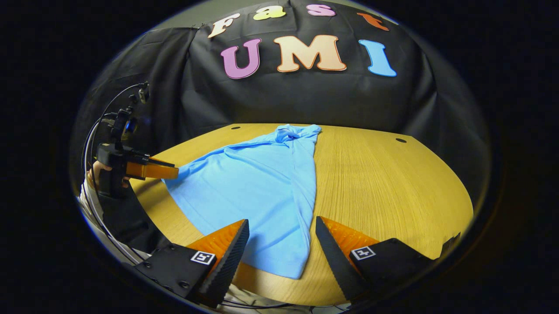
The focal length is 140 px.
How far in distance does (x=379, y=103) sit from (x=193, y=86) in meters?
1.204

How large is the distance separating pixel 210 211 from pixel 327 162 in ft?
0.859

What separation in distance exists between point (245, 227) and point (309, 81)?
0.736 metres

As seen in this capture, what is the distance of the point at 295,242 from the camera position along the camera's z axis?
0.446 feet

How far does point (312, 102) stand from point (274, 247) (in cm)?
71.3

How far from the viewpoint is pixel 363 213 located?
158 mm

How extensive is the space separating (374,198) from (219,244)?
0.727ft

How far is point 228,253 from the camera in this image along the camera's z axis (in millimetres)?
74

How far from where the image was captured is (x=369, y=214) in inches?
6.04

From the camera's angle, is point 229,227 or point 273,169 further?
point 273,169

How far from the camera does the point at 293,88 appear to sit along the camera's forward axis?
0.641 meters

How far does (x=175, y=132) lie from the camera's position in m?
0.771

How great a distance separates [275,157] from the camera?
0.346 metres

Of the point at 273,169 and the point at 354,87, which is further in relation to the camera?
the point at 354,87

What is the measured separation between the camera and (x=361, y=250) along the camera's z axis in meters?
0.063

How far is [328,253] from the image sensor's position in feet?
0.292

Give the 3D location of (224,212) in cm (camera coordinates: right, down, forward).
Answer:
(-8.5, 9.0, 18.9)

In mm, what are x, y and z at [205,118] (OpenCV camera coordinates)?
(-523, -340, 849)

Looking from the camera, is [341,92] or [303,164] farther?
[341,92]

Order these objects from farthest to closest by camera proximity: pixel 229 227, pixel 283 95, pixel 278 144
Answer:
pixel 283 95 > pixel 278 144 > pixel 229 227

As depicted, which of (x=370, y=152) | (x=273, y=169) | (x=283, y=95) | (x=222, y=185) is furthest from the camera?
(x=283, y=95)

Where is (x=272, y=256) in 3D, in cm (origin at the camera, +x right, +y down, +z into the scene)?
(-0.8, 11.9, 11.9)

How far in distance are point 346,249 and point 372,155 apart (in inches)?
12.82
